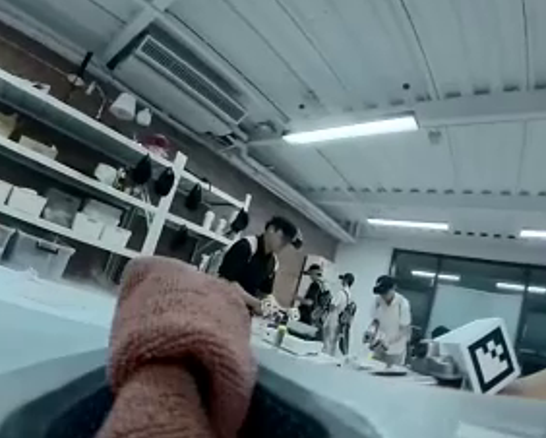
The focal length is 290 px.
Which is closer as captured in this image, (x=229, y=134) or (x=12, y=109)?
(x=12, y=109)

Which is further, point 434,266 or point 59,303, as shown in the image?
point 434,266

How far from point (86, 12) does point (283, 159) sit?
3.135 m

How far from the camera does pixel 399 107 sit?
102.55 inches

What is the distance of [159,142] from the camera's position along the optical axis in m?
2.410

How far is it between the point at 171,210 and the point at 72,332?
2.555 metres

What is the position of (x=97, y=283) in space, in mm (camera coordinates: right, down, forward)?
(-1662, 668, 2463)

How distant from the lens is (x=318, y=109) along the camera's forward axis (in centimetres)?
295.8

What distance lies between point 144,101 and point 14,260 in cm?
204.9

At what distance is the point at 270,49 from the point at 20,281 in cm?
242.1

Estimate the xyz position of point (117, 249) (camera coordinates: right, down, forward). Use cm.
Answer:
(-122.9, 25.9, 210.5)

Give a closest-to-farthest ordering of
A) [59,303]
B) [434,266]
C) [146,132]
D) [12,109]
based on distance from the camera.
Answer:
[59,303], [12,109], [146,132], [434,266]

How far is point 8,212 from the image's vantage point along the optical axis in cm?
141.1

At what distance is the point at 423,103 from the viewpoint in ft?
8.110

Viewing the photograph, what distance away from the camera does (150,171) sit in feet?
7.245

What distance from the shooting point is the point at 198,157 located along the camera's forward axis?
3460 millimetres

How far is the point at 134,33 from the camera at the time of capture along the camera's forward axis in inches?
77.33
